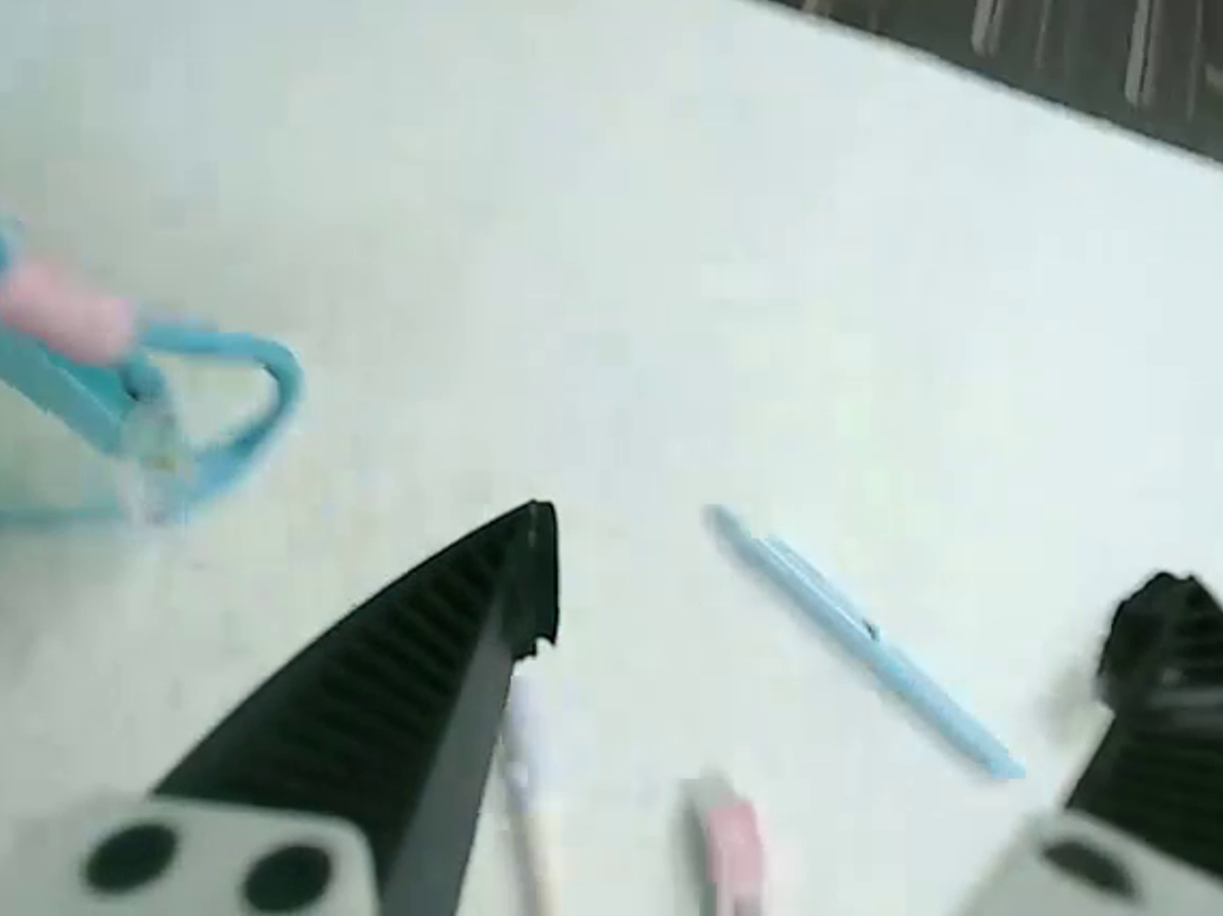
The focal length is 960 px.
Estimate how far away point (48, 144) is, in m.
0.338
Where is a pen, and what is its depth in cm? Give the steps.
Location: (863, 638)
Edges: (715, 507), (1019, 778)
Size in pixels = sqrt((1019 - 715)^2 + (778 - 507)^2) = 407 px
Real size ≈ 13.8 cm
Distance = focal length * real size / size in pixels = 960 * 13.8 / 407 = 32.6 cm
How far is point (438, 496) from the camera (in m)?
0.329
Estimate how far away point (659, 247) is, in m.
0.364
